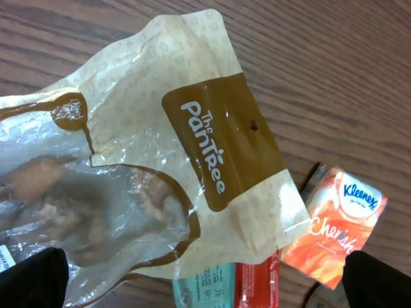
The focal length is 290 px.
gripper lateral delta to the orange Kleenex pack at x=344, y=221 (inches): right 3.6
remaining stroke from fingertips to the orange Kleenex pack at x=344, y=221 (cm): 8.8
